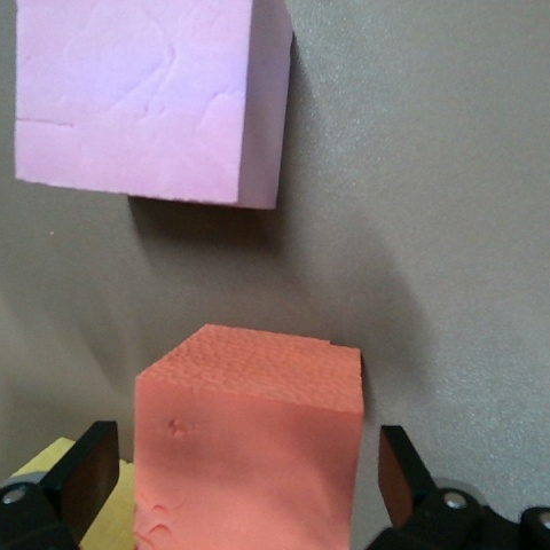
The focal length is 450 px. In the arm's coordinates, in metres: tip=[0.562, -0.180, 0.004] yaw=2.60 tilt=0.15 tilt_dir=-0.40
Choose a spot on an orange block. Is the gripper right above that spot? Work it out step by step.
Orange block: at (246, 435)
Where the gripper would land: (249, 447)
Offset right in the picture ≈ 0.011 m
Offset up in the picture ≈ 0.029 m
Picture right, in the arm's axes = (cos(yaw), sin(yaw)) = (cos(2.60), sin(2.60)) = (-0.857, 0.516)
Picture up, in the arm's axes = (-sin(yaw), cos(yaw)) = (-0.516, -0.857)
Move = offset right * picture right + offset up * picture up = 0.011 * (-0.857, 0.516) + 0.029 * (-0.516, -0.857) = (-0.024, -0.019) m
Goal = tip + move = (0.562, -0.180) + (-0.024, -0.019) = (0.538, -0.199) m
Length of the move = sqrt((-0.024)^2 + (-0.019)^2) = 0.031 m
Lined up (within 0.02 m)? 0.031 >= 0.02, so no
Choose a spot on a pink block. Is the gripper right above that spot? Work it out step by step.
Pink block: at (150, 97)
Where the gripper would land: (249, 447)
Offset right in the picture ≈ -0.010 m
Offset up in the picture ≈ 0.112 m
Picture right, in the arm's axes = (cos(yaw), sin(yaw)) = (cos(2.60), sin(2.60)) = (-0.857, 0.516)
Picture up, in the arm's axes = (-sin(yaw), cos(yaw)) = (-0.516, -0.857)
Move = offset right * picture right + offset up * picture up = -0.010 * (-0.857, 0.516) + 0.112 * (-0.516, -0.857) = (-0.049, -0.101) m
Goal = tip + move = (0.562, -0.180) + (-0.049, -0.101) = (0.513, -0.281) m
Length of the move = sqrt((-0.049)^2 + (-0.101)^2) = 0.112 m
Lined up (within 0.02 m)? 0.112 >= 0.02, so no
